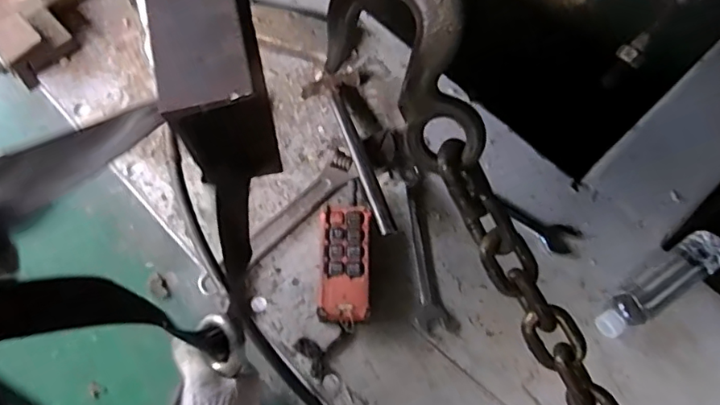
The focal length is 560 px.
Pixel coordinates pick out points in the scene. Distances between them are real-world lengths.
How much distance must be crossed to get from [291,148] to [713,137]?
66.2 cm

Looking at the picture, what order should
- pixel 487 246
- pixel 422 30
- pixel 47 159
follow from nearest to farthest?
pixel 47 159 → pixel 422 30 → pixel 487 246

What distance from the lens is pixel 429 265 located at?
2.632 ft

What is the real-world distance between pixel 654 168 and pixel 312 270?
55.0cm

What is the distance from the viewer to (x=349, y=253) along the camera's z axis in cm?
76.6

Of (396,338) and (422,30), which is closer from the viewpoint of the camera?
(422,30)

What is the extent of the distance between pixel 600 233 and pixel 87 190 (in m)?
1.167

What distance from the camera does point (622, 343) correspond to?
0.789m

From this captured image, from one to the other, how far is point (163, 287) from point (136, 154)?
0.563m

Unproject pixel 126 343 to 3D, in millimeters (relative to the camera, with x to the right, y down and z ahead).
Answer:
(-546, 329, 1255)

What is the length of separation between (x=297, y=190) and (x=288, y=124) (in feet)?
0.404

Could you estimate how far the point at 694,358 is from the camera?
771 mm

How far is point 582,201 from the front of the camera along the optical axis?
87.5 cm

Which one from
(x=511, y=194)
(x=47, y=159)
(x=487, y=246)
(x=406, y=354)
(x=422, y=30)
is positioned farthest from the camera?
(x=511, y=194)

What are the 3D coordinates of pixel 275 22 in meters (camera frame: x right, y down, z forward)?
(-0.142, -0.299, 0.936)

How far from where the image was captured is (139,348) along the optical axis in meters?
1.258

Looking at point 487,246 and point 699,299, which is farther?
point 699,299

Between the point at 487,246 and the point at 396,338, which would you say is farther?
the point at 396,338

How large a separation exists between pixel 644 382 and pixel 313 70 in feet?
2.200

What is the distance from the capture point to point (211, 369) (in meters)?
0.553

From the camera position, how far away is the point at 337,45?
1.332 ft

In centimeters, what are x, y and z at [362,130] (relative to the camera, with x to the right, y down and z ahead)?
(0.1, -11.4, 90.6)

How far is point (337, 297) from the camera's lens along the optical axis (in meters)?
0.734
